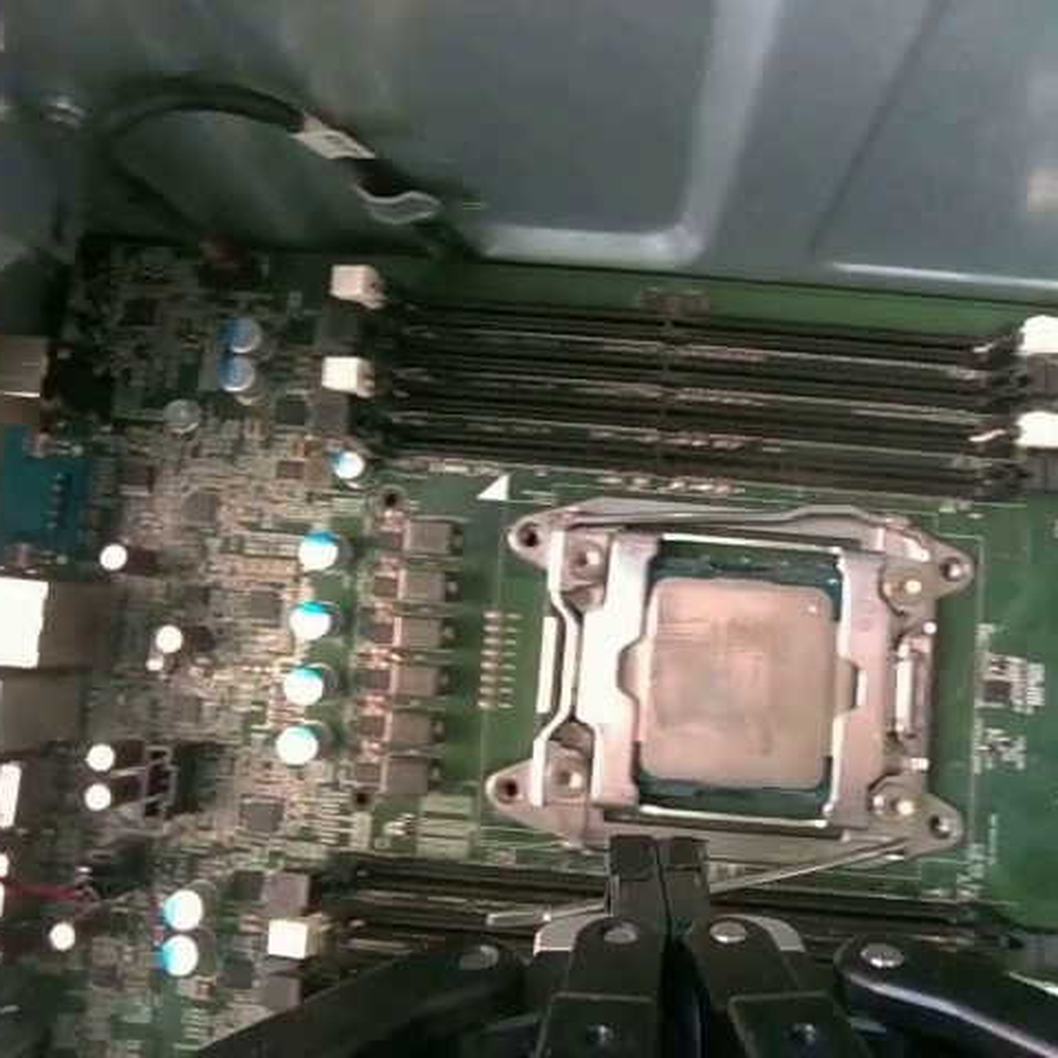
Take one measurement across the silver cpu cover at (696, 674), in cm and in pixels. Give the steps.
Physical size ≈ 8.3 cm
Endpoints: (540, 670), (930, 682)
Apparent size = √((930 - 540)² + (682 - 670)²) = 390 px
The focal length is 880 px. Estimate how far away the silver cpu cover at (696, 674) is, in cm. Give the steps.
Distance = focal length · physical size / apparent size = 880 · 8.3 / 390 = 18.7 cm
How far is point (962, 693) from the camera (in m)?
0.192
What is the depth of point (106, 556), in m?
0.183
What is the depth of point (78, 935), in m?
0.180
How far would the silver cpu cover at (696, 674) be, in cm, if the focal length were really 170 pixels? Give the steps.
Distance = focal length · physical size / apparent size = 170 · 8.3 / 390 = 3.6 cm
